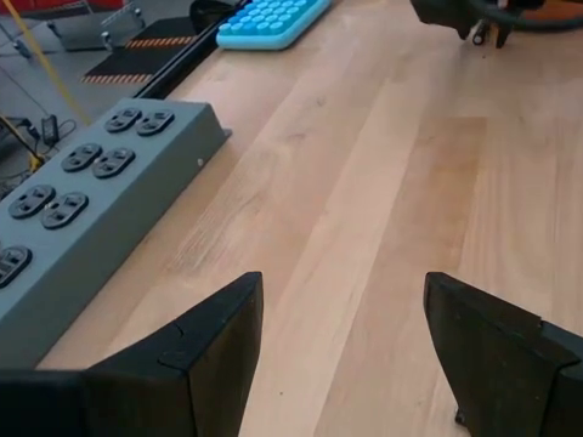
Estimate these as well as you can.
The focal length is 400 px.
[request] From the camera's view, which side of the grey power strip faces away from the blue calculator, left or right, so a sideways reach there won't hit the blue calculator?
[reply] left
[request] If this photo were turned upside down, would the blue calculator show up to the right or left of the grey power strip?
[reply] left
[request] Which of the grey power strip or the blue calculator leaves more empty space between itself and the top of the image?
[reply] the grey power strip
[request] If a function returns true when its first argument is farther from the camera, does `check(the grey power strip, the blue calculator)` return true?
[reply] no
